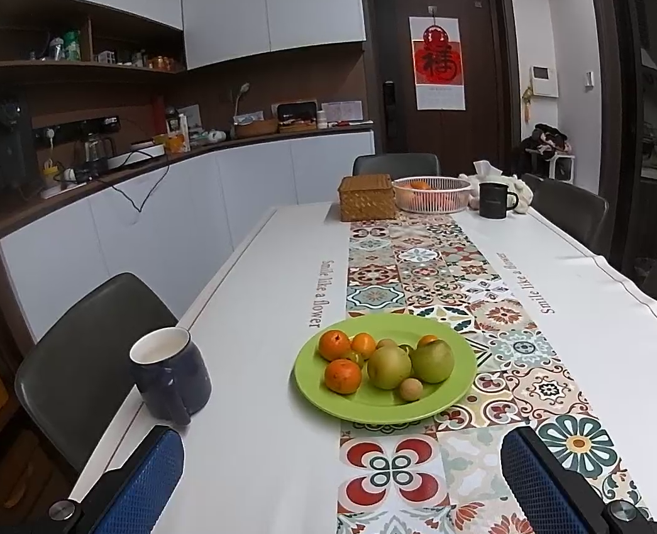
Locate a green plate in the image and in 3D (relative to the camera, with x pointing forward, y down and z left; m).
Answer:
(341, 405), at (0.394, 0.147, -0.013)

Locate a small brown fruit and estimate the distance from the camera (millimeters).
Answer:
(410, 387), 394 millimeters

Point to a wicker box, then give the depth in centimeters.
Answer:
(367,197), 109.5 centimeters

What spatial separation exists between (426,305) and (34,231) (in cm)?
97.3

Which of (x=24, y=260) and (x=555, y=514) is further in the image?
(x=24, y=260)

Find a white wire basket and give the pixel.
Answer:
[432, 194]

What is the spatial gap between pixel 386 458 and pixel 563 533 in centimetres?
30.3

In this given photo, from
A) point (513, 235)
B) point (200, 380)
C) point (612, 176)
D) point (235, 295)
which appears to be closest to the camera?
point (200, 380)

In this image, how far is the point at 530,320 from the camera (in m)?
0.535

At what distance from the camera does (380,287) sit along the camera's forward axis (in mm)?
692

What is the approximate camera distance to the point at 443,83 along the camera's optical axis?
232.4 cm

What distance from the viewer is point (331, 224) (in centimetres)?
112.3

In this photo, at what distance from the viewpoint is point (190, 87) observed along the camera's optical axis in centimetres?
224.6

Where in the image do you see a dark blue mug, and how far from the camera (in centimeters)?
(171, 373), 38.8 centimeters

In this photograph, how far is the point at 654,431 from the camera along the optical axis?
28.7 cm

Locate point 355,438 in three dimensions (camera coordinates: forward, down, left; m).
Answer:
(0.366, 0.174, -0.027)

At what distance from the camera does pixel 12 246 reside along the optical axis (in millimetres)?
727

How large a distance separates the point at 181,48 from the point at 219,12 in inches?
14.58

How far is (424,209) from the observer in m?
1.141

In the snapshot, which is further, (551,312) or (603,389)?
(551,312)

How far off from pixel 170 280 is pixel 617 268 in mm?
2346

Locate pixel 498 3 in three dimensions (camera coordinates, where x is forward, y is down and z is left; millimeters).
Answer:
(1984, -1834, -1101)

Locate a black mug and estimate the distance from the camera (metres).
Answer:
(495, 200), 1.039 metres
